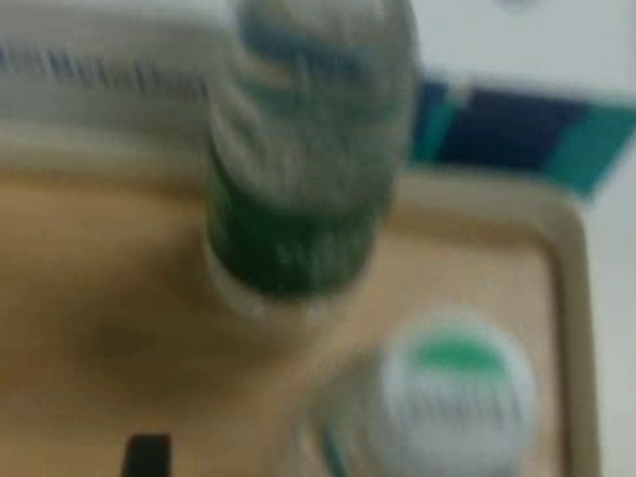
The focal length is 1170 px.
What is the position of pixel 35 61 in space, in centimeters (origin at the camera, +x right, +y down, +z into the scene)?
(-10.4, -6.5, 42.6)

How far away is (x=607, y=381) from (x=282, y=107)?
0.635 ft

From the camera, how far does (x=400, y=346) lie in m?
0.24

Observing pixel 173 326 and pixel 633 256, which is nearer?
pixel 173 326

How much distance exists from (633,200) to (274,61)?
8.59 inches

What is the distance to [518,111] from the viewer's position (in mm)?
420

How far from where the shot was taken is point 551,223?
1.508 feet

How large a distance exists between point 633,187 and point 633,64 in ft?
0.26

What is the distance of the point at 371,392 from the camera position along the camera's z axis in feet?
0.80

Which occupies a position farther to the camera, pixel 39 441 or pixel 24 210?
pixel 24 210

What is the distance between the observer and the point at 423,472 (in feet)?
0.80

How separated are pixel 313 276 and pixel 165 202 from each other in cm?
9.0

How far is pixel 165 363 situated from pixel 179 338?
0.036ft

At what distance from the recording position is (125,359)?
1.384ft

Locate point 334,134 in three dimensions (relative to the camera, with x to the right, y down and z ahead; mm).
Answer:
(4, -28, 320)

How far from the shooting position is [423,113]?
1.395ft

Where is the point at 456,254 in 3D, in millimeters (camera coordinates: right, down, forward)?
(53, 6, 454)

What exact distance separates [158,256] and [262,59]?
149mm

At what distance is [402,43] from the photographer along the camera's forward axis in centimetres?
31.1

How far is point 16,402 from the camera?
1.348ft

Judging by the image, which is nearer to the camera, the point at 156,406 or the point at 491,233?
the point at 156,406
